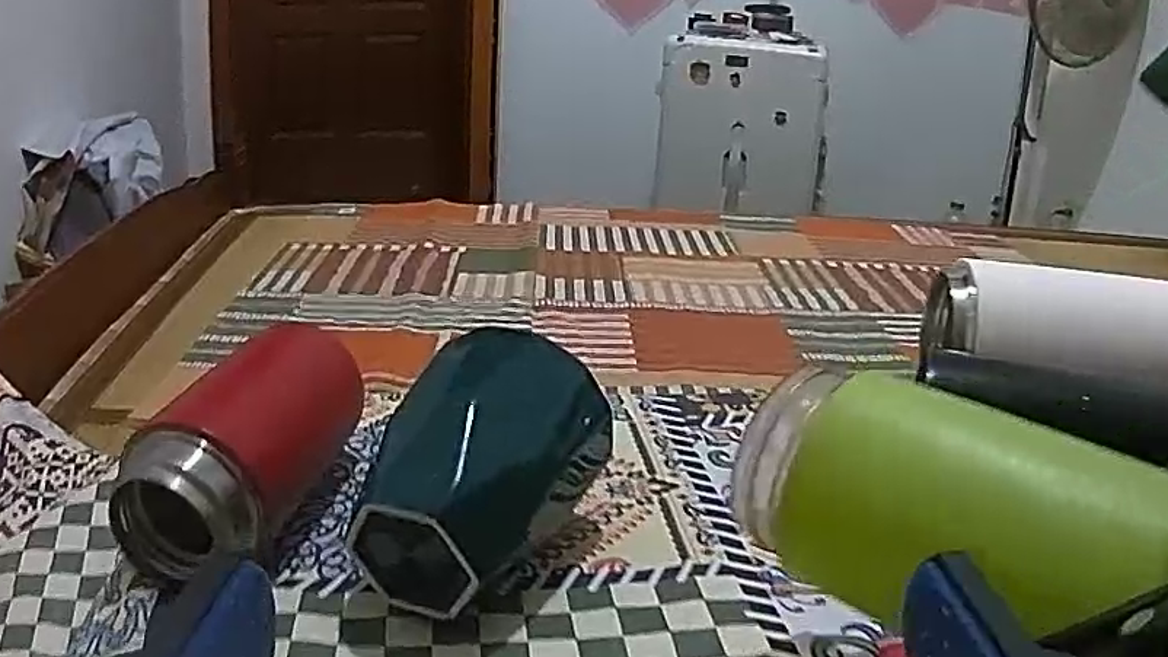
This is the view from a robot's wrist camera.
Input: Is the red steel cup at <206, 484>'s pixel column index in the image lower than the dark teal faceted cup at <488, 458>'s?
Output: Yes
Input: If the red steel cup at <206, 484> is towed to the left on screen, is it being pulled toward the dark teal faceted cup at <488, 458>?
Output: No
